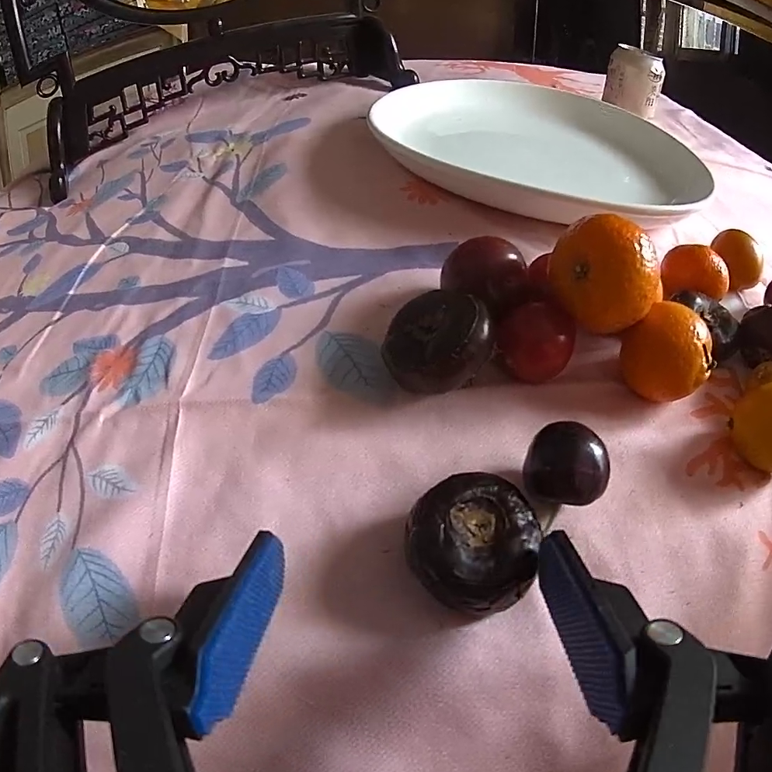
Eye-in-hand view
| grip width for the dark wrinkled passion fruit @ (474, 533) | 1.5 in |
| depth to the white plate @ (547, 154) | 12.5 in |
